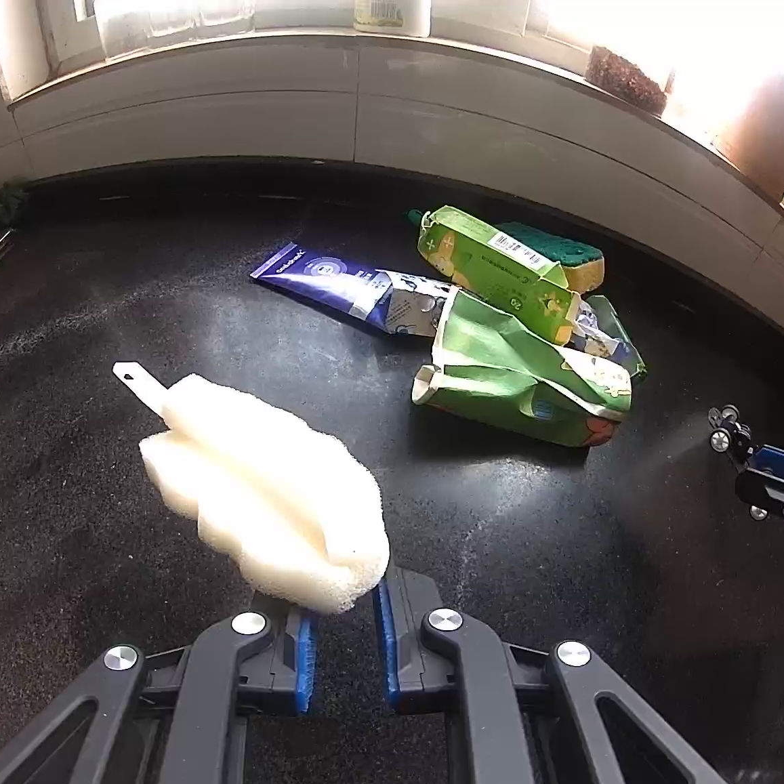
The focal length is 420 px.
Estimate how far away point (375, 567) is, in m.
0.085
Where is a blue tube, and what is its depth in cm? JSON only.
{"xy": [340, 283], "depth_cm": 28.2}
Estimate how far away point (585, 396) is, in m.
0.207
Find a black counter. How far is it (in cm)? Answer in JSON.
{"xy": [33, 507], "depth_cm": 20.6}
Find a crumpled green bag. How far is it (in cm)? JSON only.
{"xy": [516, 373], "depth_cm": 20.6}
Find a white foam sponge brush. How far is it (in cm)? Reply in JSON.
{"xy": [265, 494], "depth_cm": 9.2}
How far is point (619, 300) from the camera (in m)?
0.313
